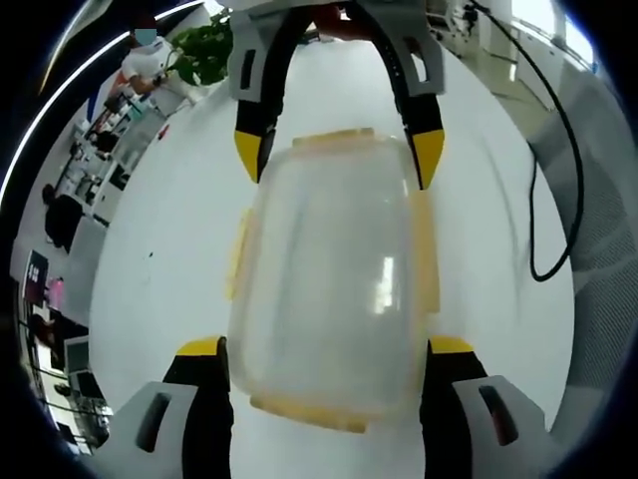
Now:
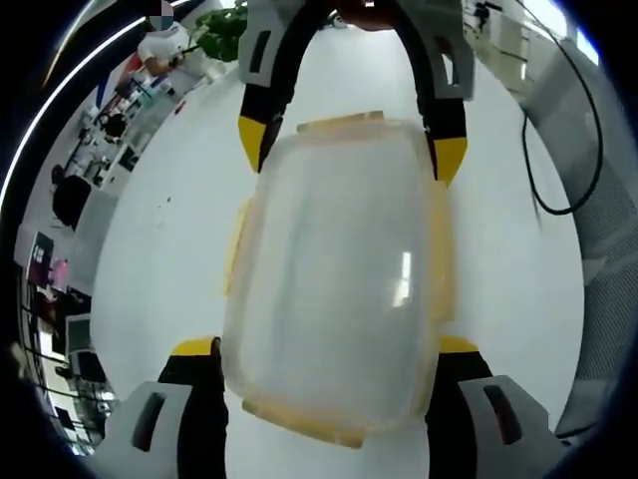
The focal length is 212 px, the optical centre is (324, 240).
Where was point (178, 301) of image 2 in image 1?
hidden
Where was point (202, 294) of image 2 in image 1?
hidden
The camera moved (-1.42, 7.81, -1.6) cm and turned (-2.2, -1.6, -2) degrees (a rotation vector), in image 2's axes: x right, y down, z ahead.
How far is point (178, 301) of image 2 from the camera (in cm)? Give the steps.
In image 1: hidden, so can't triangulate
Estimated depth ≈ 21.2 cm
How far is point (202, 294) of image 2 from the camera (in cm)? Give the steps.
In image 1: hidden, so can't triangulate
Estimated depth ≈ 20.2 cm
